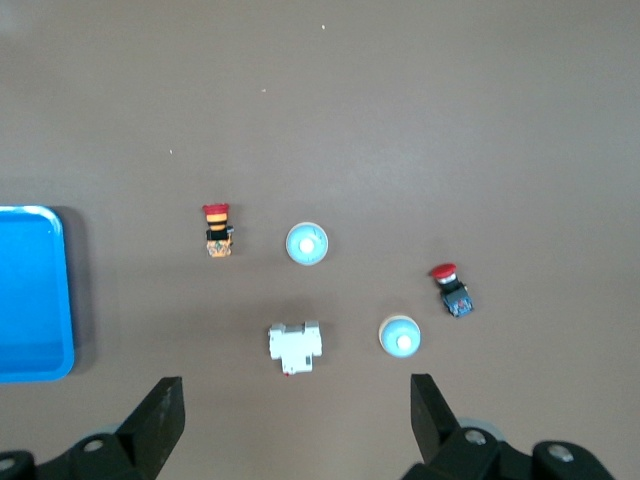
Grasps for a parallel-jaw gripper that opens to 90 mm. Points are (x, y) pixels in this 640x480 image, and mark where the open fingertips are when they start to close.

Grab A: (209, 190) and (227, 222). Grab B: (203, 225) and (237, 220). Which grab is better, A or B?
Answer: B

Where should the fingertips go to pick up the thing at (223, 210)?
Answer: [[202, 231], [241, 228]]

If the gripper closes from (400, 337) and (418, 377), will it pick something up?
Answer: No

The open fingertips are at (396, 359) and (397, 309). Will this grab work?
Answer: Yes

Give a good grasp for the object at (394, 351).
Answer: [[376, 348], [420, 320]]

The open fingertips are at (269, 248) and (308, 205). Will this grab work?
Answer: No

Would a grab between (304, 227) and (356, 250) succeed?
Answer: No

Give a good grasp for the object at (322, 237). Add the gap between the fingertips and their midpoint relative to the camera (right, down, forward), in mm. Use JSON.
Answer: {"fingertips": [[280, 237], [333, 247]], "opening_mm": 81, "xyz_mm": [-23, 2, 589]}

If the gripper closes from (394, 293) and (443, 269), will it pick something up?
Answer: No

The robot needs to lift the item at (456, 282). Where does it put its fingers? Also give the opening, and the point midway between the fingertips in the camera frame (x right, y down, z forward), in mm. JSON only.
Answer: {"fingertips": [[432, 296], [466, 281]], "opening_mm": 57, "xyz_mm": [198, 74, 600]}

